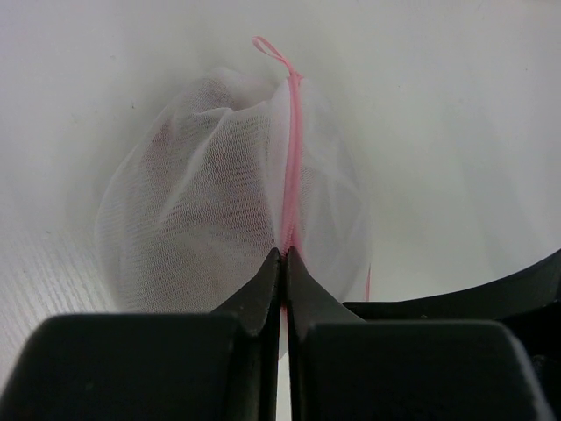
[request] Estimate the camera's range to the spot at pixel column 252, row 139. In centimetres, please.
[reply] The camera is 16.1 centimetres from the spot at pixel column 252, row 139.
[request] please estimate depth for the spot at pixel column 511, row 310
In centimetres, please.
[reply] It's 10.5 centimetres away.
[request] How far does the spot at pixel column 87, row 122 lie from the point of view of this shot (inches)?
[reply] I'd say 8.9 inches.
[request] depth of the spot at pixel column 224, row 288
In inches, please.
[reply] The depth is 6.9 inches.
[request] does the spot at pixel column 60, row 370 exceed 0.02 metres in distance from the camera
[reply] yes
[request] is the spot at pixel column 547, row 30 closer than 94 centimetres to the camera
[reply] yes
